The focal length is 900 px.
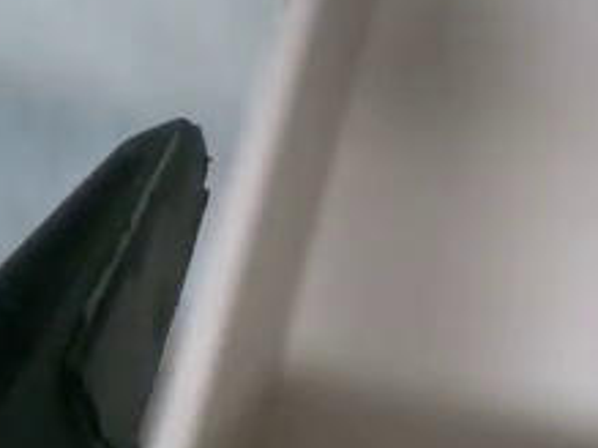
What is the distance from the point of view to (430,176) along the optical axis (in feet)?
1.983

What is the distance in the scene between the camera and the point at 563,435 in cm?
55.3

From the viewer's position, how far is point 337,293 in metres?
0.596

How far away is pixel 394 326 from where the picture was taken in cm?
58.8

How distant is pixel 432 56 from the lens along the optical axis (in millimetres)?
615

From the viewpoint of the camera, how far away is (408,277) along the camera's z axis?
59.5 cm

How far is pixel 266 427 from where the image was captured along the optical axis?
576 millimetres
